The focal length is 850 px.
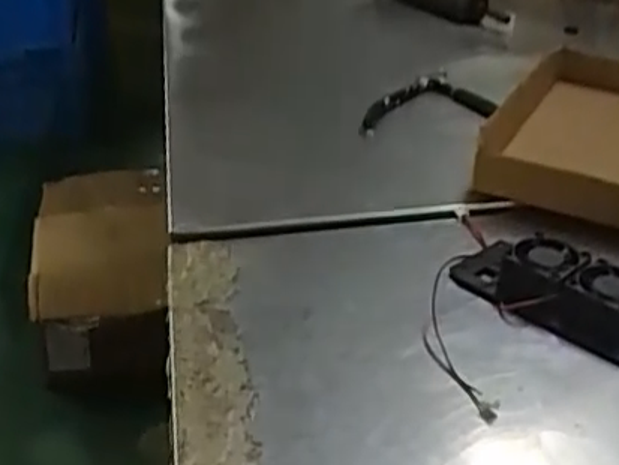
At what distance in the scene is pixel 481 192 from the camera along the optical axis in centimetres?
58.9

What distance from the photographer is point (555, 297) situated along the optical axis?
1.560 feet

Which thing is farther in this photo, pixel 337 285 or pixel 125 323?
pixel 125 323

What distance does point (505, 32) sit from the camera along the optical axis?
0.95m

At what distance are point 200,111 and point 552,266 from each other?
59.1 cm

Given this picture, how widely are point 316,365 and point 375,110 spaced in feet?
1.14

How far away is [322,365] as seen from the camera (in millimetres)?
452

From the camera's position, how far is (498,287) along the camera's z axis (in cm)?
50.2

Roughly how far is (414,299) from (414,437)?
108 millimetres

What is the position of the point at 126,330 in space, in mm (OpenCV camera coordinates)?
(-339, 182, 1590)

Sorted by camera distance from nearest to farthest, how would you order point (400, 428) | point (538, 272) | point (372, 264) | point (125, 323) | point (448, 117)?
point (400, 428) → point (538, 272) → point (372, 264) → point (448, 117) → point (125, 323)

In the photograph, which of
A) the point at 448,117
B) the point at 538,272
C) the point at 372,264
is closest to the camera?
the point at 538,272

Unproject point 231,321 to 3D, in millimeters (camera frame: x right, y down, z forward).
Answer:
(-44, 51, 486)

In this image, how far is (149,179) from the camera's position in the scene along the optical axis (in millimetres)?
1969

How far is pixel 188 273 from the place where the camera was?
0.53 meters

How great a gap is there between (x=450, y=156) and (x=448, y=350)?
1.095 feet

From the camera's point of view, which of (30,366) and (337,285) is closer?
(337,285)

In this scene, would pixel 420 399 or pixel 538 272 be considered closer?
pixel 420 399

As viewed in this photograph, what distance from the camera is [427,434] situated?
1.335 ft

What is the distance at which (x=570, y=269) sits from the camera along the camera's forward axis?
1.584ft

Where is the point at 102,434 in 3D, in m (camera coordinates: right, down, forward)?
(-0.362, 0.353, 1.504)

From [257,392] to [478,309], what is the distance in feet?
0.47

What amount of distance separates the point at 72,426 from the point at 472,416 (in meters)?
1.25
